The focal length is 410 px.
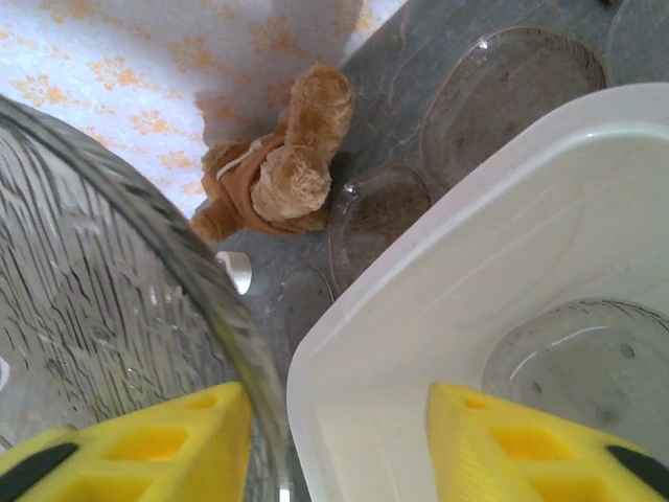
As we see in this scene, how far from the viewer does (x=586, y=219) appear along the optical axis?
0.628ft

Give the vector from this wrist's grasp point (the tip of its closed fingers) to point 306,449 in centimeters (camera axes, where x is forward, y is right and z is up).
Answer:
(12.7, -1.8, -7.4)

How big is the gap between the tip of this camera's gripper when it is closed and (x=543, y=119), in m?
0.117

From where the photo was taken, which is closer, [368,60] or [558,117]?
[558,117]

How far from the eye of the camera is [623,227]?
21.5cm

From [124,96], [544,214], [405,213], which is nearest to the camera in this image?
[544,214]

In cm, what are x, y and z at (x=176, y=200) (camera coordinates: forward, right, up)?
(77.1, -30.8, 8.9)

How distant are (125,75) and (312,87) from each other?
24.8cm

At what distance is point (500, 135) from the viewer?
34.3 centimetres

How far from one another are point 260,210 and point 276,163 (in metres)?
0.093

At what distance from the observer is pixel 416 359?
0.884 feet

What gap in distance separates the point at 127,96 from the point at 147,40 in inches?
3.91

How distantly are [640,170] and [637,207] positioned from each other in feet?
0.171

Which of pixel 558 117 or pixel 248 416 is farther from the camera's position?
pixel 558 117

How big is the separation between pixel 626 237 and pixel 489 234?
0.380 feet

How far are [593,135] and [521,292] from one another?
142mm

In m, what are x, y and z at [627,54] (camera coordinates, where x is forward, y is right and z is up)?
(0.277, 0.198, 0.132)

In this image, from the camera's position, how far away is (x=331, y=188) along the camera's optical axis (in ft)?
1.647

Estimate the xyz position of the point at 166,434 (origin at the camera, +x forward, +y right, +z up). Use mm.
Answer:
(71, -30, -33)

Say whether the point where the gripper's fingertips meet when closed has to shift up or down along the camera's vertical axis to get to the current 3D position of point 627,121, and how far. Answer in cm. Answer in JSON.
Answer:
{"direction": "up", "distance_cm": 7.3}

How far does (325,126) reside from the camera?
1.332ft

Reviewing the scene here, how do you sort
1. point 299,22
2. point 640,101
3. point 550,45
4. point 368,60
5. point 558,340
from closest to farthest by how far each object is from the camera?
point 640,101 → point 558,340 → point 550,45 → point 299,22 → point 368,60

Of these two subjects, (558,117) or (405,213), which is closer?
(558,117)

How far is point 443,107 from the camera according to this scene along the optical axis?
38.8cm

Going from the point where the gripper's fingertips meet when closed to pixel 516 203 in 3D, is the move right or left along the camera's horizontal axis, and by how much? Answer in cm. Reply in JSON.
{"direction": "right", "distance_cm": 7.0}

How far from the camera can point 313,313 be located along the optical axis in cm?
50.6

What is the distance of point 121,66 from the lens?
0.466m
